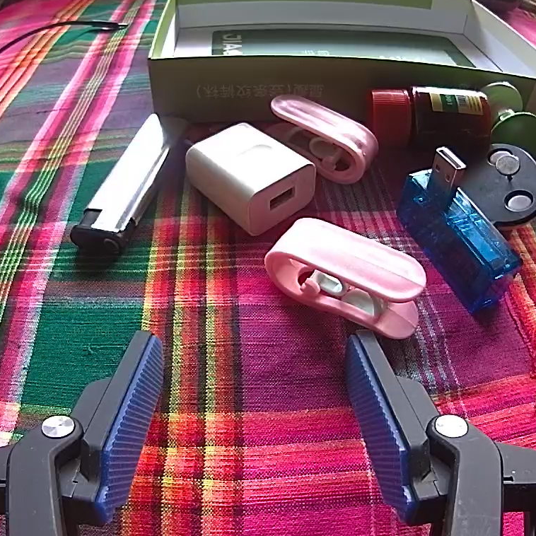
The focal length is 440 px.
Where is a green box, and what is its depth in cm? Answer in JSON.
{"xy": [223, 28], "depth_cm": 29.8}
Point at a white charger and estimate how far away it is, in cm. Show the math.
Position in the image: (251, 175)
Edges: (220, 207), (279, 142)
Size in the image = √((279 − 220)² + (207 − 142)²) = 88 px
Actual size ≈ 3.3 cm
Depth = focal length × actual size / size in the image = 440 × 3.3 / 88 = 16.5 cm
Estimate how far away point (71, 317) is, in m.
0.133
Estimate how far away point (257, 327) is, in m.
0.132
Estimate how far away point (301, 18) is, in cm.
30.1
